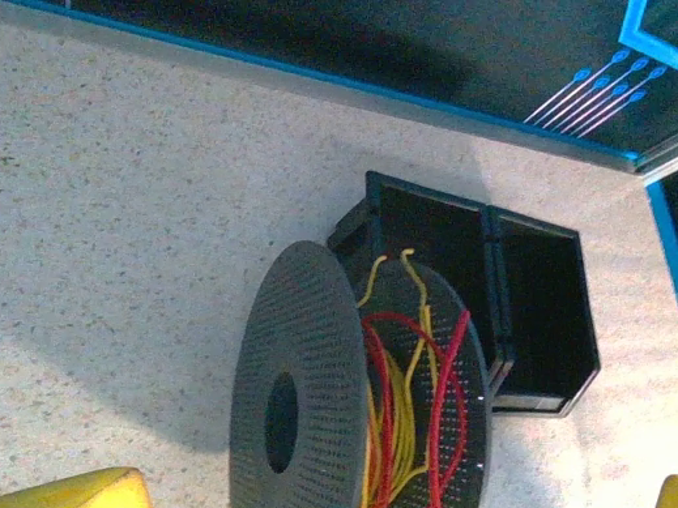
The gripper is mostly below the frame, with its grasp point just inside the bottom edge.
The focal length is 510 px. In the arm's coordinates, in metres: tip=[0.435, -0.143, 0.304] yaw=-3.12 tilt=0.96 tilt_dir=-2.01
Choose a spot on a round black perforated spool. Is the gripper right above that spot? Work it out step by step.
Round black perforated spool: pixel (295, 495)
Where the gripper would land: (158, 497)
Gap right in the picture ≈ 0.043 m
Gap up in the picture ≈ 0.002 m
Picture right, in the arm's axes = (cos(yaw), sin(yaw)) = (cos(-3.12), sin(-3.12)) = (-1.000, -0.022)
Picture up, in the arm's axes = (-sin(yaw), cos(yaw)) = (0.022, -1.000)
Move = gap right * picture right + gap up * picture up = 0.043 * (-1.000, -0.022) + 0.002 * (0.022, -1.000) = (-0.043, -0.003) m
Goal = tip + move = (0.435, -0.143) + (-0.043, -0.003) = (0.392, -0.146) m
Length of the move = sqrt((-0.043)^2 + (-0.003)^2) = 0.043 m
Lined up (within 0.02 m)? 0.043 >= 0.02, so no
